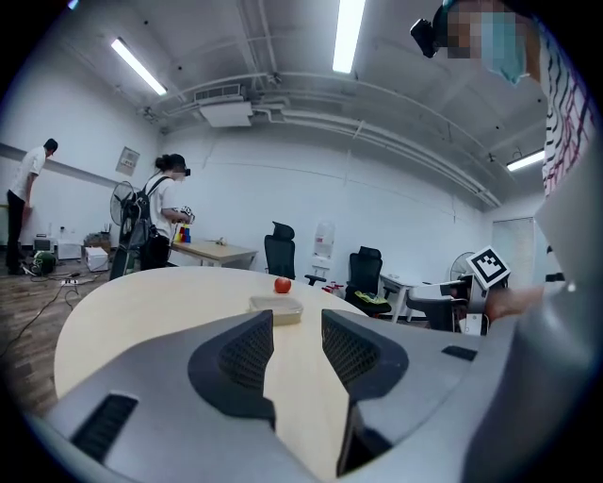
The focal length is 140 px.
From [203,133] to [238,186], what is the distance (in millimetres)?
1821

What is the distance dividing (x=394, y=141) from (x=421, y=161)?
636mm

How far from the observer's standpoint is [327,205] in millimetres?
2230

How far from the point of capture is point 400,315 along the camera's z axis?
2.078 m

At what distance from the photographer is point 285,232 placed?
1552mm

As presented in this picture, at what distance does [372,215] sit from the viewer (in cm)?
220.2

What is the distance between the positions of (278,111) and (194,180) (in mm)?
2020

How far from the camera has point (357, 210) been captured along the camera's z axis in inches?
87.10

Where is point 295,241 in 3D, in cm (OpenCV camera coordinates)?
(-9.0, 2.3, 221.2)

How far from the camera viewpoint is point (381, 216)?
219.7 centimetres

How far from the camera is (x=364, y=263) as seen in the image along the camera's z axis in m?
2.043

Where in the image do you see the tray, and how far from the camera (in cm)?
[276,305], 44.1 cm

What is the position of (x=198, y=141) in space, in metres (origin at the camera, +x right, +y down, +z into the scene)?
(-2.265, -2.196, 2.366)

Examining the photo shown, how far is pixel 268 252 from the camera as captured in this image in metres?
1.287

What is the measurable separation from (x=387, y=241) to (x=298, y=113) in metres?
2.439
